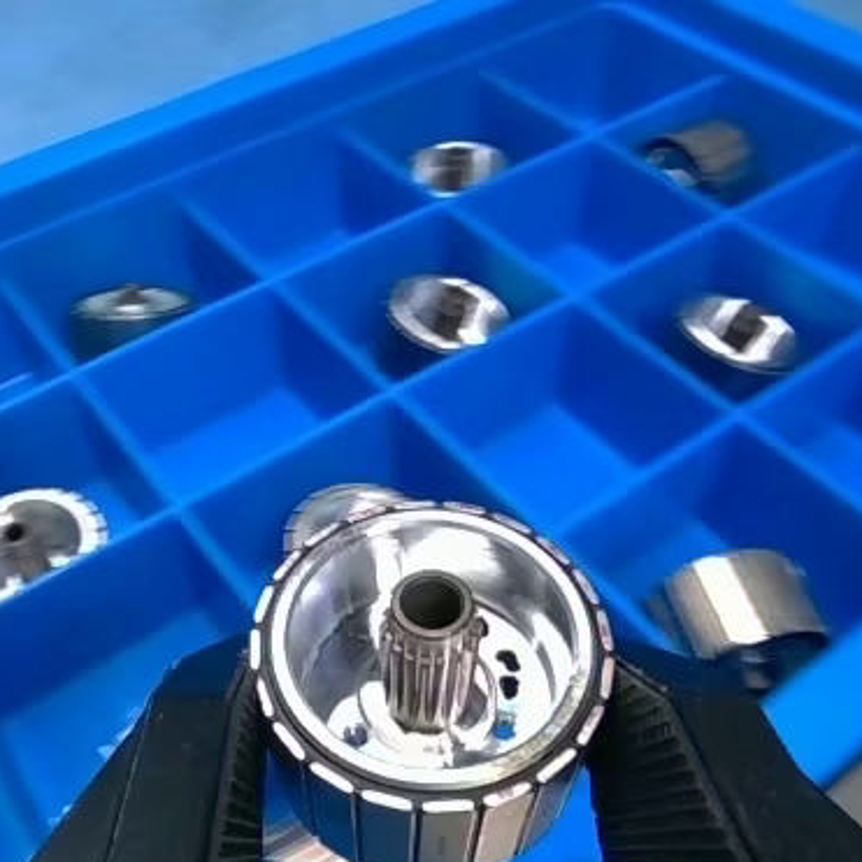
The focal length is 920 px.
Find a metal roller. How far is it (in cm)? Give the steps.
Pixel: (426, 661)
Edge pixels: (272, 737), (610, 636)
Apparent size = sqrt((610 - 272)^2 + (737 - 636)^2) = 353 px
Actual size ≈ 3.4 cm
Distance = focal length * actual size / apparent size = 920 * 3.4 / 353 = 8.9 cm
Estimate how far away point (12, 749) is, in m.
0.191
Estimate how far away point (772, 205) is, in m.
0.228
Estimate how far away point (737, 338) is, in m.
0.222
